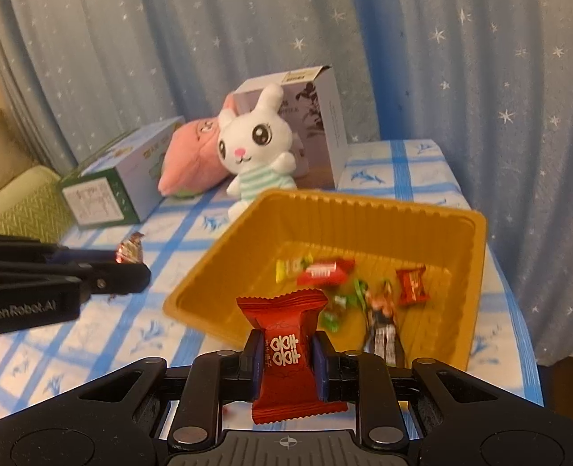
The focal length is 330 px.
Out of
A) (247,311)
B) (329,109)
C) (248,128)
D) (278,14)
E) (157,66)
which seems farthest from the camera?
(157,66)

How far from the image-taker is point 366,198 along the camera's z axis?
36.7 cm

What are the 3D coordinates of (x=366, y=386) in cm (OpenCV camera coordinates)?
(2.0, 3.7, 7.4)

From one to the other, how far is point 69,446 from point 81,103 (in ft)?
4.540

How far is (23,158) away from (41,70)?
44.8 cm

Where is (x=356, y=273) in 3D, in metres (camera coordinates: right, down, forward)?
(0.079, 0.045, 0.371)

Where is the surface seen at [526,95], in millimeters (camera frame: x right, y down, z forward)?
(441, -265, 463)

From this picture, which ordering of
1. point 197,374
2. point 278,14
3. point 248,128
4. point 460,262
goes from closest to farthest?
point 197,374
point 460,262
point 248,128
point 278,14

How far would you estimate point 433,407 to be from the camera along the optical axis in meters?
0.064

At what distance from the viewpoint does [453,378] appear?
0.244 feet

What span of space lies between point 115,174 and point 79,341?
30.0 centimetres

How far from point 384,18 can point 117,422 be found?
710 mm

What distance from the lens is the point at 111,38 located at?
29.72 inches

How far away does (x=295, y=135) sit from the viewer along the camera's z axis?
501mm

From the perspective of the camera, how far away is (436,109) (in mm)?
598

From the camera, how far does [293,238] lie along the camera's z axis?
1.436ft

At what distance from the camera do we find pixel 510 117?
1.676 feet

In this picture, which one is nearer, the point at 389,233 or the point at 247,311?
the point at 247,311

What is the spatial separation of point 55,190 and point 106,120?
0.420 metres

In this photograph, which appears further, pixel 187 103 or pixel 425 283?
pixel 187 103

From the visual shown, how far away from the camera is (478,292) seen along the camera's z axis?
0.772 feet

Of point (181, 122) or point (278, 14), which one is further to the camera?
point (181, 122)

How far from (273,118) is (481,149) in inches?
16.61
